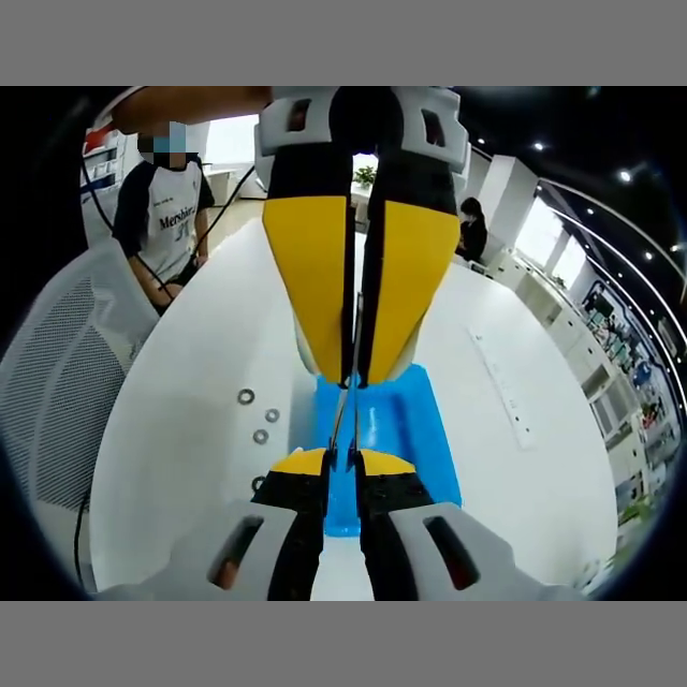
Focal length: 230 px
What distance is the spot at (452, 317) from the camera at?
46.9 centimetres
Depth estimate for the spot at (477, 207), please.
152.1 centimetres
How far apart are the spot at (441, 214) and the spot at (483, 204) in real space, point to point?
462.0 centimetres
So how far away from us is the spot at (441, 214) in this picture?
4.7 centimetres
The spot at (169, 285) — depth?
60.4 centimetres
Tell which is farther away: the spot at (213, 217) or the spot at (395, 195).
The spot at (213, 217)
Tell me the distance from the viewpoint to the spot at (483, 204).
297.1 centimetres
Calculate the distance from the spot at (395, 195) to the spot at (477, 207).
225.2 centimetres
